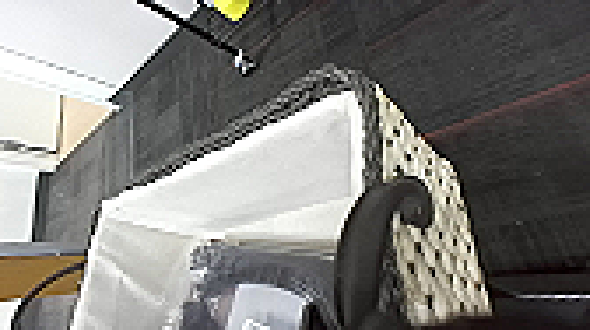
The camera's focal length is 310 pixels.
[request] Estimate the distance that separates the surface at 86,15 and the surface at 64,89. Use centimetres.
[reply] 61.0 centimetres
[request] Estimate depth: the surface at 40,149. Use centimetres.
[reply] 277.4 centimetres
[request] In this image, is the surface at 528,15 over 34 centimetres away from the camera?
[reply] yes
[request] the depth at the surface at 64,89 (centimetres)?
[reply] 180.2 centimetres
